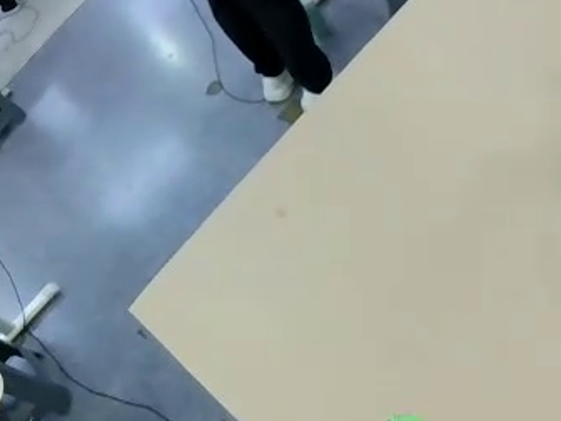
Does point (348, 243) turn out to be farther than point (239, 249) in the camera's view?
No

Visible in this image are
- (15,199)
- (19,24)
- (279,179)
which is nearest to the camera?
(279,179)

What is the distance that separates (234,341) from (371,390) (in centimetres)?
20.5

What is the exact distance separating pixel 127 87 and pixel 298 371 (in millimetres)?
2321

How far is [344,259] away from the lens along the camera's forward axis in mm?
812

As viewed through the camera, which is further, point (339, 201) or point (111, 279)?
point (111, 279)

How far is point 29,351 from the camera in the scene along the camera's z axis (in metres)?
2.110

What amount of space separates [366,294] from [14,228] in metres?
2.228

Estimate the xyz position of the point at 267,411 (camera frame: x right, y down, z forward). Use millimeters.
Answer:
(-13, 251, 731)

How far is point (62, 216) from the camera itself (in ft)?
8.113

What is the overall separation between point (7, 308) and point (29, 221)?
0.433m

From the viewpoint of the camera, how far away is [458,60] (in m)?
0.931

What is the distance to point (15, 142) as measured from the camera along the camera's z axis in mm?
2968

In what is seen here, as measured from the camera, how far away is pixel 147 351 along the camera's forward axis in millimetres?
1932

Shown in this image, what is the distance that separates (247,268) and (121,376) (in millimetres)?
1243

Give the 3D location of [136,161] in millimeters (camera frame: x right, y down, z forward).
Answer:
(-597, -211, 2477)

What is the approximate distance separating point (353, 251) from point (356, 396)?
0.201 metres

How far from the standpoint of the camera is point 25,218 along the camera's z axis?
2573 millimetres

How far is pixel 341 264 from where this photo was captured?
811 millimetres

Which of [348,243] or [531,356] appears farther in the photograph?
[348,243]

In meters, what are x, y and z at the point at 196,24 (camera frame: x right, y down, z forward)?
(-0.398, -0.925, 2.887)

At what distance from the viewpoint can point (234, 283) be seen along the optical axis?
858 millimetres

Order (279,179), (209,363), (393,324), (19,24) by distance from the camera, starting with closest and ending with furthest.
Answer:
(393,324)
(209,363)
(279,179)
(19,24)
